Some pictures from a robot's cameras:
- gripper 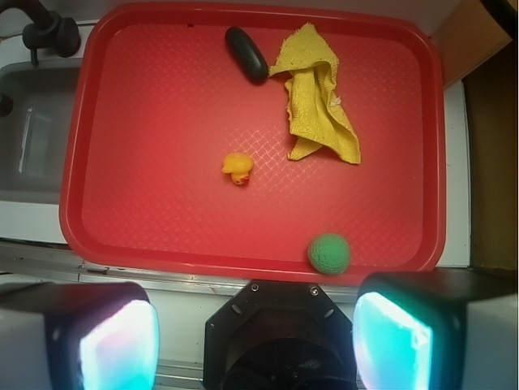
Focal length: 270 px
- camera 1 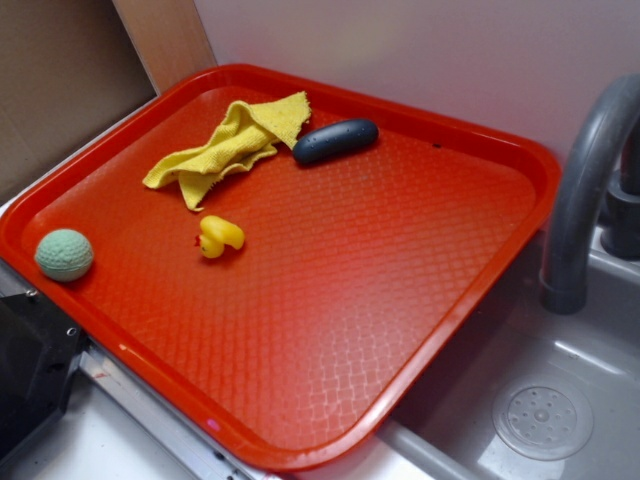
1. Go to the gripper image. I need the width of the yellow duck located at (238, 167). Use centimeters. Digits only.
2.9
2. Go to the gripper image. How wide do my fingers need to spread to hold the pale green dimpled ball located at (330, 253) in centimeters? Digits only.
4.1
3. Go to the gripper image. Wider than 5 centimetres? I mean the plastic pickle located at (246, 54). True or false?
false
